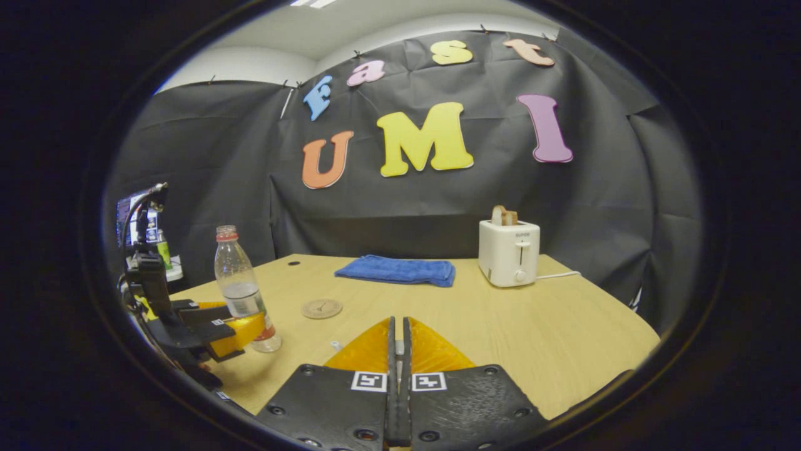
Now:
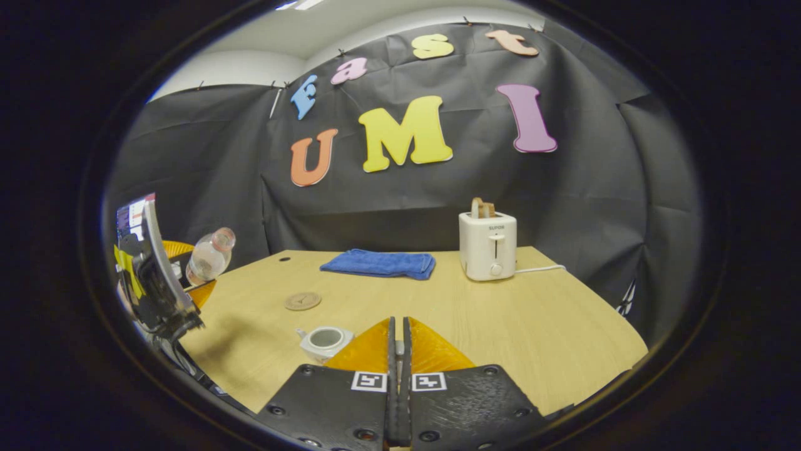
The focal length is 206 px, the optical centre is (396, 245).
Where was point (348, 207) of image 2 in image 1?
[363, 211]
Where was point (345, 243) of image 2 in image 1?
[358, 249]
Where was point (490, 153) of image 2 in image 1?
[510, 161]
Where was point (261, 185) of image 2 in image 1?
[270, 186]
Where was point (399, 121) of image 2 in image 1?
[419, 126]
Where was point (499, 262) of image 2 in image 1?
[523, 269]
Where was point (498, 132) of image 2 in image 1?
[518, 141]
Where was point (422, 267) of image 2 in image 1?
[445, 274]
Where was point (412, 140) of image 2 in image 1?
[433, 146]
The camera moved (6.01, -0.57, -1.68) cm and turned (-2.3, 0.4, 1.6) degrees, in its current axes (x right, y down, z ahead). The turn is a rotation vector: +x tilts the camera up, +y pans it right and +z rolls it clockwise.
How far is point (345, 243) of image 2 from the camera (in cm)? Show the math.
Match in image 1: (358, 249)
Lens distortion: small
Corrected for the turn = (358, 249) rotated by (2.3, -0.4, -1.6) degrees = (357, 242)
Disparity in x = 357 - 345 = 12 px
Pixels from centre = 357 - 396 = -39 px
Depth = (focal length * move right - pixels from centre * move ahead) / disparity = (206 * 6.01 - (-39) * (-1.68)) / 12 = (1238.06 - 65.52) / 12 = 1172.54 / 12 = 97.7 cm
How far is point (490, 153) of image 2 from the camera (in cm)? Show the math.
Match in image 1: (510, 161)
Lens distortion: too large to triangulate
Depth ~ 60.3 cm
